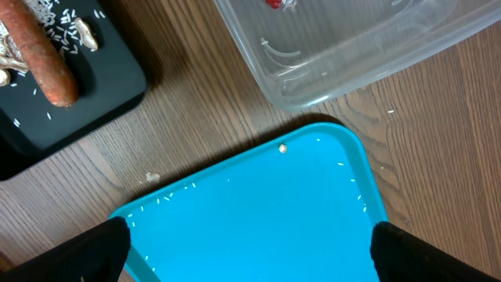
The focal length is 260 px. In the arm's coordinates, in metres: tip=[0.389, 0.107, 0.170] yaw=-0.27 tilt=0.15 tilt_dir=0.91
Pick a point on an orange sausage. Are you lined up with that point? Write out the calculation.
Orange sausage: at (52, 75)
Where the gripper would land: (241, 120)
Offset right in the picture ≈ -0.163 m
Offset up in the picture ≈ 0.047 m
Picture right, in the arm's axes = (cos(yaw), sin(yaw)) = (cos(-0.27), sin(-0.27)) = (0.964, -0.267)
Picture up, in the arm's axes = (-sin(yaw), cos(yaw)) = (0.267, 0.964)
Move = offset right × picture right + offset up × picture up = -0.163 × (0.964, -0.267) + 0.047 × (0.267, 0.964) = (-0.145, 0.089) m
Goal = tip + move = (0.389, 0.107) + (-0.145, 0.089) = (0.244, 0.196) m
Distance to move = √((-0.145)² + 0.089²) = 0.170 m
Lined up (within 0.02 m)? 0.170 ≥ 0.02, so no
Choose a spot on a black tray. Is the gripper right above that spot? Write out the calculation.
Black tray: at (106, 70)
Where the gripper would land: (241, 120)
Offset right in the picture ≈ -0.128 m
Offset up in the picture ≈ 0.050 m
Picture right, in the arm's axes = (cos(yaw), sin(yaw)) = (cos(-0.27), sin(-0.27)) = (0.964, -0.267)
Picture up, in the arm's axes = (-sin(yaw), cos(yaw)) = (0.267, 0.964)
Move = offset right × picture right + offset up × picture up = -0.128 × (0.964, -0.267) + 0.050 × (0.267, 0.964) = (-0.110, 0.082) m
Goal = tip + move = (0.389, 0.107) + (-0.110, 0.082) = (0.279, 0.189) m
Distance to move = √((-0.110)² + 0.082²) = 0.137 m
Lined up (within 0.02 m)? 0.137 ≥ 0.02, so no
